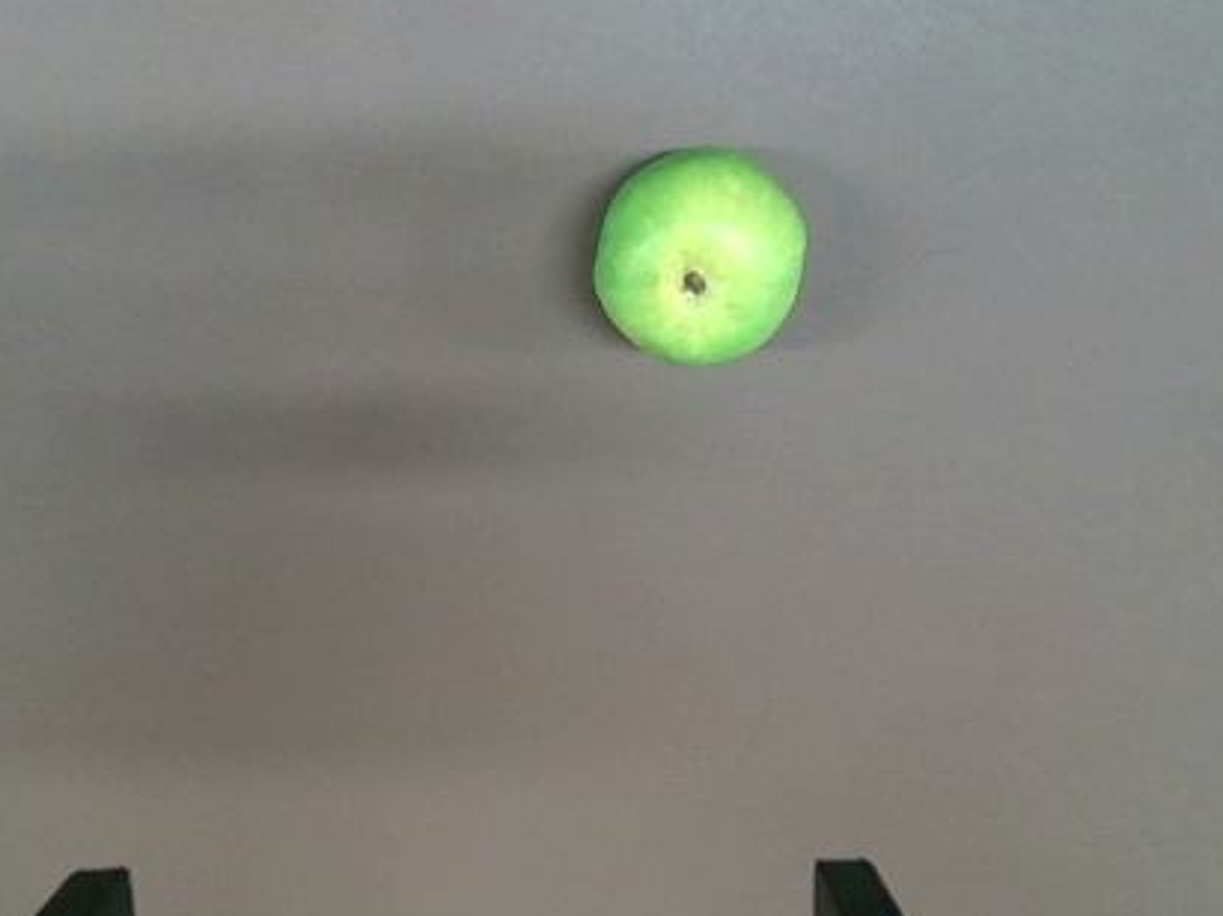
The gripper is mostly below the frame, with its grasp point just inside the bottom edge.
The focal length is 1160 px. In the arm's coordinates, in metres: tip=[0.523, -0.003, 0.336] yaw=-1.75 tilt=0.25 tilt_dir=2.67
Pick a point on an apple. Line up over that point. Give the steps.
Apple: pixel (706, 239)
Where the gripper would land: (574, 326)
Error right in the image ~ 0.049 m
Error up in the image ~ 0.045 m
Image right, in the arm's axes = (cos(yaw), sin(yaw)) = (cos(-1.75), sin(-1.75)) = (-0.178, -0.984)
Image up, in the arm's axes = (-sin(yaw), cos(yaw)) = (0.984, -0.178)
Move = error right * image right + error up * image up = 0.049 * (-0.178, -0.984) + 0.045 * (0.984, -0.178) = (0.036, -0.056) m
Target = tip + move = (0.523, -0.003) + (0.036, -0.056) = (0.559, -0.059) m
Distance to move = sqrt(0.036**2 + (-0.056)**2) = 0.067 m
Lined up already (within 0.02 m)? 0.067 >= 0.02, so no
